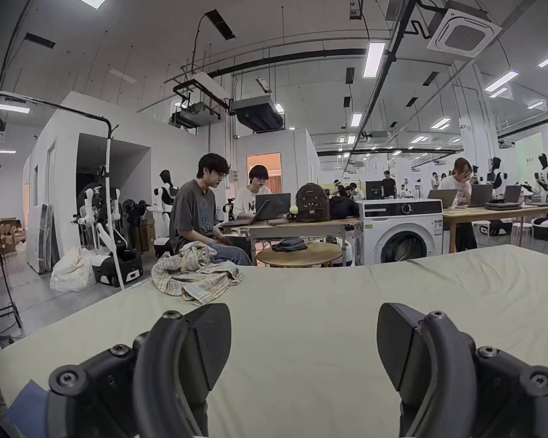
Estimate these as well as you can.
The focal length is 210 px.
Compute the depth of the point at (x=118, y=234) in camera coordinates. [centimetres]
about 234 cm

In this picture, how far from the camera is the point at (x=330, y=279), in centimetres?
about 76 cm

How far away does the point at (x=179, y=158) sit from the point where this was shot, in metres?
about 5.13 m

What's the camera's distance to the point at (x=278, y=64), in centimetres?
about 500 cm

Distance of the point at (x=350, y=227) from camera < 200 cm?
yes

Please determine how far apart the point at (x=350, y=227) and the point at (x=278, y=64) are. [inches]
about 231 in

